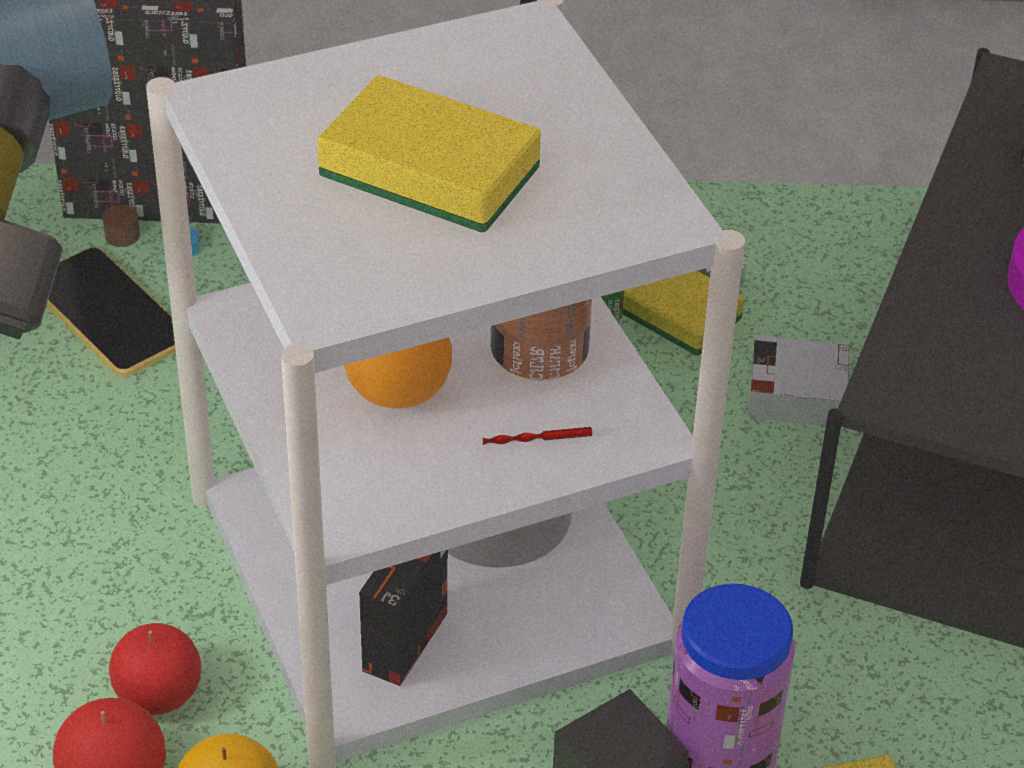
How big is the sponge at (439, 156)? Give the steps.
True span ≈ 12.0 cm
Edge pixels: (333, 121), (523, 184)
Span in pixels = sqrt((523 - 333)^2 + (184 - 121)^2) = 200 px
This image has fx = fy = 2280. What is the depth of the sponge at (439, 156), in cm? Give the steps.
Depth = focal length * true span / span in pixels = 2280 * 12.0 / 200 = 136.8 cm
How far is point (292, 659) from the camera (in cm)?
156.7
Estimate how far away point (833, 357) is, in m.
1.78
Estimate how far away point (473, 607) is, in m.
1.60
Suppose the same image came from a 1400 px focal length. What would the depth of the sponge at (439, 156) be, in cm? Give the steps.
Depth = focal length * true span / span in pixels = 1400 * 12.0 / 200 = 84.0 cm
